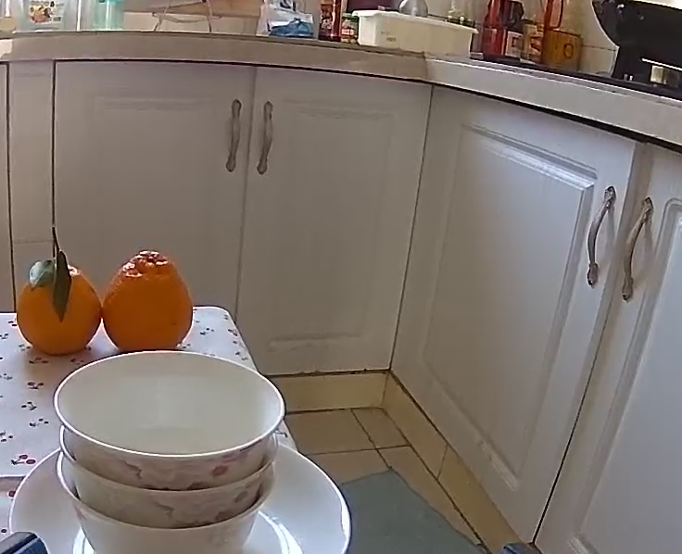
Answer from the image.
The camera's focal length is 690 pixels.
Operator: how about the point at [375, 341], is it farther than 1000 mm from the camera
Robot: Yes.
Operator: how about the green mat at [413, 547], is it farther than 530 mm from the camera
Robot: Yes.
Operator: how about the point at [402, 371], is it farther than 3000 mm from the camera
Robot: No.
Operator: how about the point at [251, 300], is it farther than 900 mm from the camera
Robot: Yes.
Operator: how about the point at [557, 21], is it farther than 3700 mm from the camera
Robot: No.
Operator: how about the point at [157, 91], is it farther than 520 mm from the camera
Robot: Yes.
